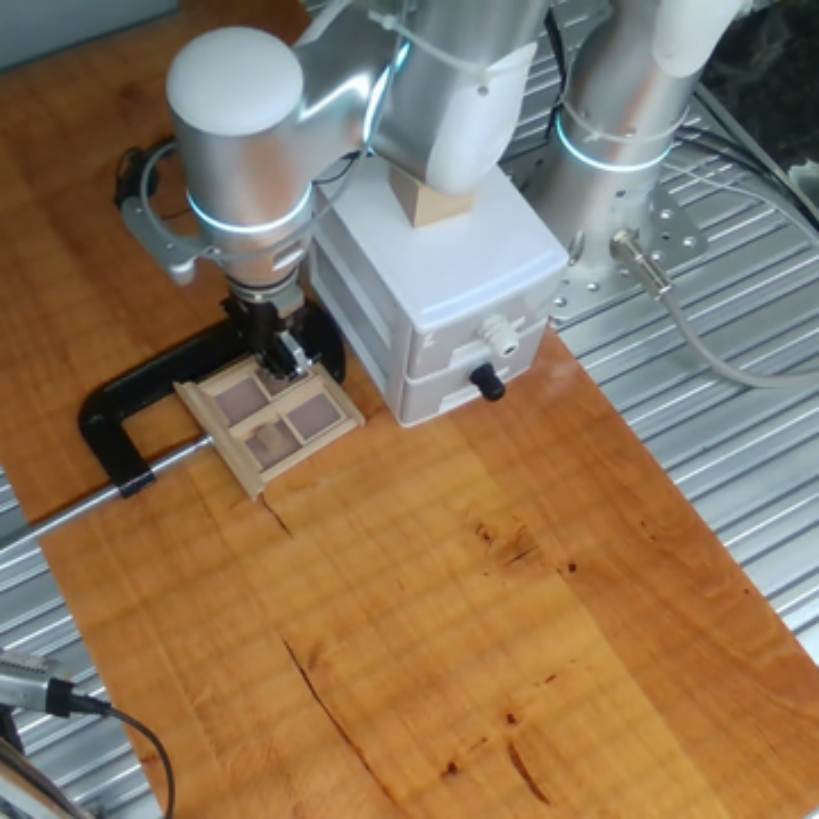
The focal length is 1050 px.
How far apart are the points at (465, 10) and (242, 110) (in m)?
0.165
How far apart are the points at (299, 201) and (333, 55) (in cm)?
12.0
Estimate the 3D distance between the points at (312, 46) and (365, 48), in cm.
4.0
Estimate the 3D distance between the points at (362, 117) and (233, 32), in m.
0.124
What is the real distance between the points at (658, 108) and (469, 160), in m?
0.337
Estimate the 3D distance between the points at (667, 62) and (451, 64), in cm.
32.0
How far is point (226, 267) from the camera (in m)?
0.879
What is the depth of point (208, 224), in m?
0.844
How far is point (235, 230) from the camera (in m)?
0.839
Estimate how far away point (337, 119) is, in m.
0.775
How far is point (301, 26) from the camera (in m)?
0.764
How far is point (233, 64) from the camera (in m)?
0.694
